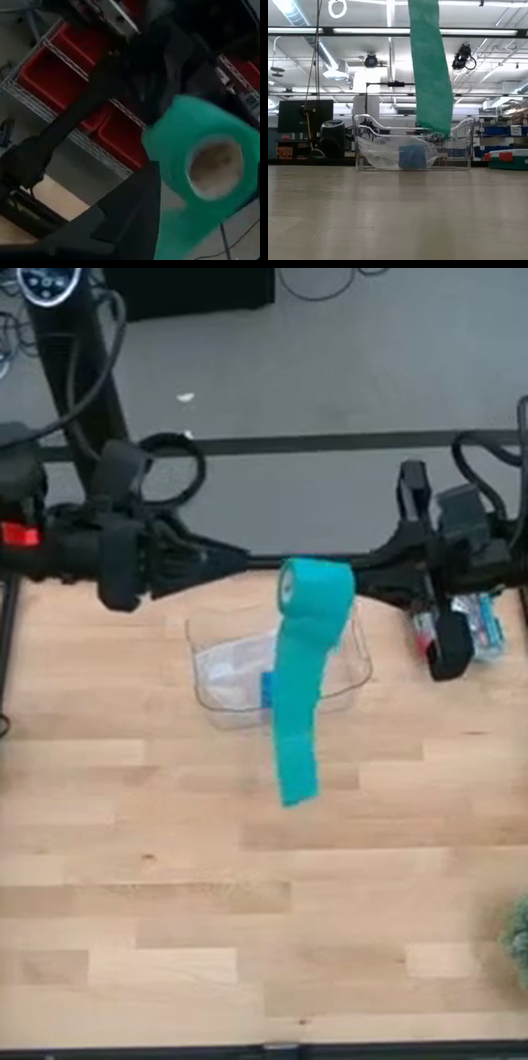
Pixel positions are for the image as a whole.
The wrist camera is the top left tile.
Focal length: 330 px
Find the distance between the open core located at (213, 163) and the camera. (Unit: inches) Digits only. 6.6
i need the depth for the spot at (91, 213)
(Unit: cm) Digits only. 7.0
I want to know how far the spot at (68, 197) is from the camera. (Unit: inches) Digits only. 35.5
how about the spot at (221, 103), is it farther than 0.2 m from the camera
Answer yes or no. yes
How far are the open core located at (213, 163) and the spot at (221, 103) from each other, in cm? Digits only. 9.9
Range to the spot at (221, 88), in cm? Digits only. 25.0
